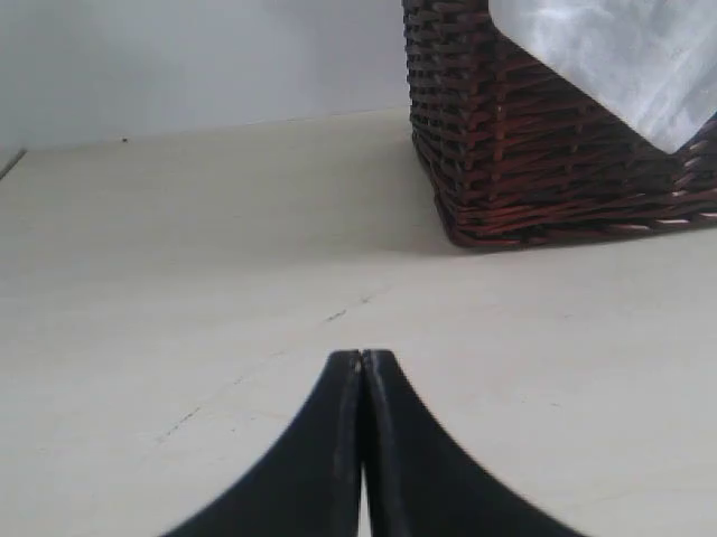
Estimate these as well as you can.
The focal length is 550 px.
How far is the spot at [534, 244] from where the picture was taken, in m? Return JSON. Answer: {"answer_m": 0.43}
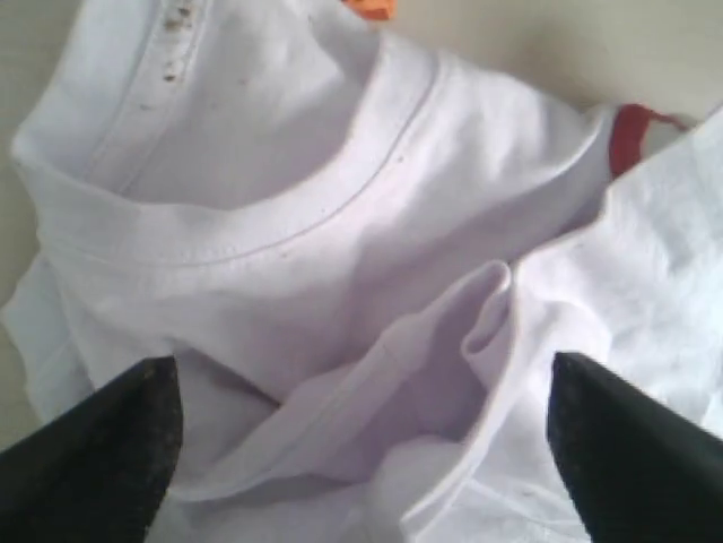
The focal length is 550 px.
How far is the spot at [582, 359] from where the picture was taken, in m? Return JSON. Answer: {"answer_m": 0.11}
